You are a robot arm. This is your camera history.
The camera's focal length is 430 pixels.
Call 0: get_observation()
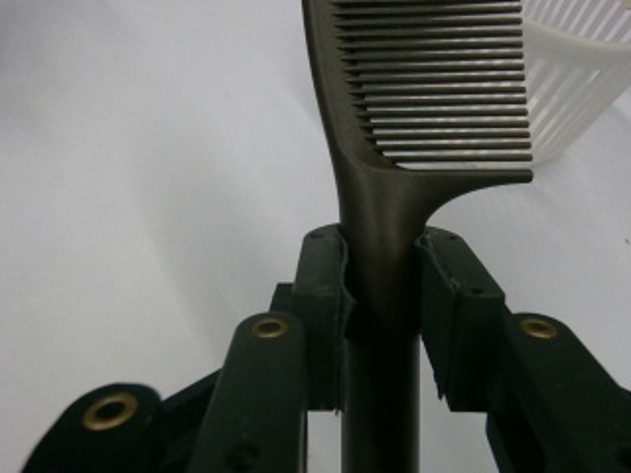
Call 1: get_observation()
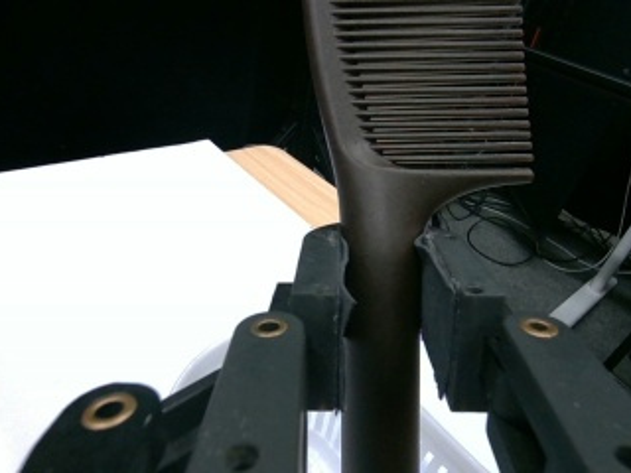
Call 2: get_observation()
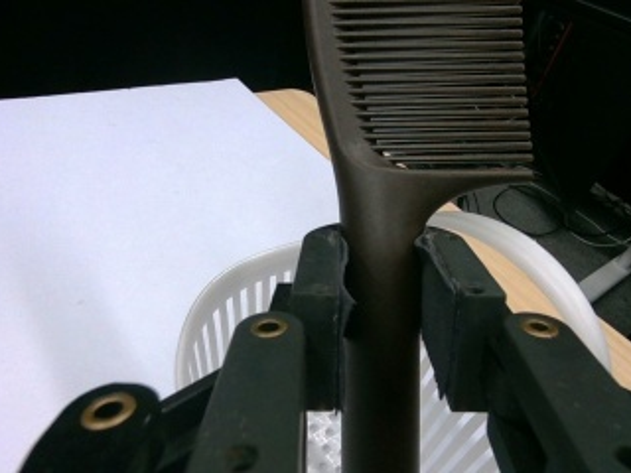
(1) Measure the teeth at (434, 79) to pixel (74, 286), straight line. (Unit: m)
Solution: 0.241
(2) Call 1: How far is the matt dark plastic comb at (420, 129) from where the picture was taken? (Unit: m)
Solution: 0.097
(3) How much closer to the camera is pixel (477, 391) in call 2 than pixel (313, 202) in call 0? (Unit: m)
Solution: 0.151
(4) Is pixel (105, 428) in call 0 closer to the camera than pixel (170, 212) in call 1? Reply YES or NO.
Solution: YES.
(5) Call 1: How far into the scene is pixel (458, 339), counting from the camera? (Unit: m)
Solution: 0.073
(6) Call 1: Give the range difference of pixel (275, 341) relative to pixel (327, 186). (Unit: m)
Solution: -0.448
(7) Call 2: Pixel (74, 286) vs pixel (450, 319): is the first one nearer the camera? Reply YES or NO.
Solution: NO.
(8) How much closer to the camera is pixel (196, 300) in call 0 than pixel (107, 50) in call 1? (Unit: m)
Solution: 0.489
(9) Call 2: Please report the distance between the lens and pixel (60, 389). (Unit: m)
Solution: 0.212
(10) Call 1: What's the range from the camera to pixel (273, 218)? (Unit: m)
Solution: 0.417
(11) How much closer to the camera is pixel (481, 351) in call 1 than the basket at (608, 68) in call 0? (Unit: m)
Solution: 0.086
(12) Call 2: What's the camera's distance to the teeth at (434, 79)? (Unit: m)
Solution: 0.096
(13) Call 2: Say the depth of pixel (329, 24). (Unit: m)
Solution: 0.098
